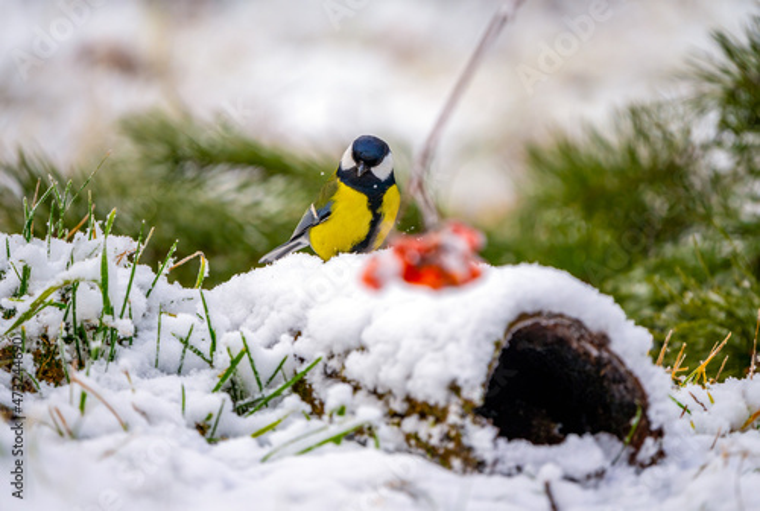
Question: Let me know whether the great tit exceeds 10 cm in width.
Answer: no

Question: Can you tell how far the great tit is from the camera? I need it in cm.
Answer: 73.9

